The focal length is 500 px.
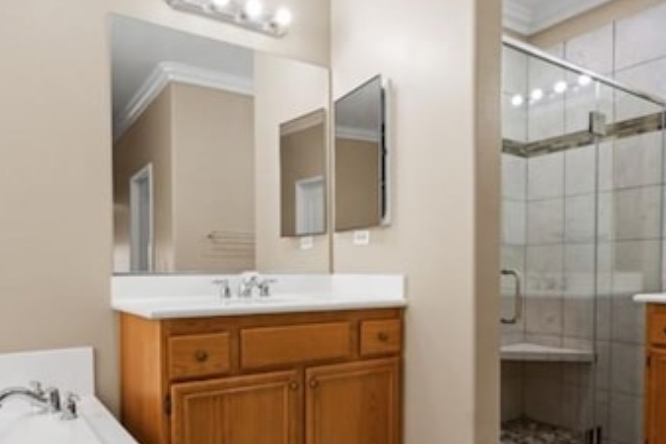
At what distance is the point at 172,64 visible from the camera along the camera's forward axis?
2220 mm

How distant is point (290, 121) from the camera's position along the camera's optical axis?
8.23 feet

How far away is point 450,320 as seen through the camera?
6.34 feet

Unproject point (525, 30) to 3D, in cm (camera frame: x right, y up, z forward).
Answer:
(123, 121, 355)

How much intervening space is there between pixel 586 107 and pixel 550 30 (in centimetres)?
79

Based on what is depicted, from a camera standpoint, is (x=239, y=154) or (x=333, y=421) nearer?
(x=333, y=421)

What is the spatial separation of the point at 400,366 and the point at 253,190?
104cm

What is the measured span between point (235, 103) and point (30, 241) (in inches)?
41.8

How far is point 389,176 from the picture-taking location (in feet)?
7.42

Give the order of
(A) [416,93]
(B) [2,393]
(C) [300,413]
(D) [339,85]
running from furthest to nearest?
(D) [339,85] > (A) [416,93] > (C) [300,413] > (B) [2,393]

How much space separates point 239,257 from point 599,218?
1994 millimetres

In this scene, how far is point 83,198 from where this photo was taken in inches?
75.2

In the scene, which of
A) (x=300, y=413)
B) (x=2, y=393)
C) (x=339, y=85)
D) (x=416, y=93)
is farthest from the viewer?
(x=339, y=85)

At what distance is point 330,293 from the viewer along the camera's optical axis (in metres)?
2.49

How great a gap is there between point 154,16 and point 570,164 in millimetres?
2316

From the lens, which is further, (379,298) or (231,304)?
(379,298)

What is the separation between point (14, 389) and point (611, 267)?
9.49 ft

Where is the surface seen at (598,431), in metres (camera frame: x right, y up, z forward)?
(1.48, -1.18, 2.78)

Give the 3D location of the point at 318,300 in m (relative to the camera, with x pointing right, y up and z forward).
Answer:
(-0.07, -0.34, 2.08)

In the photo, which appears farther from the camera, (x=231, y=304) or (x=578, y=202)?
(x=578, y=202)

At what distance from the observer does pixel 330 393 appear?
1.88 meters

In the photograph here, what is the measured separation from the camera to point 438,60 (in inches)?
81.5

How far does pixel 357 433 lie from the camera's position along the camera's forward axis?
193 centimetres
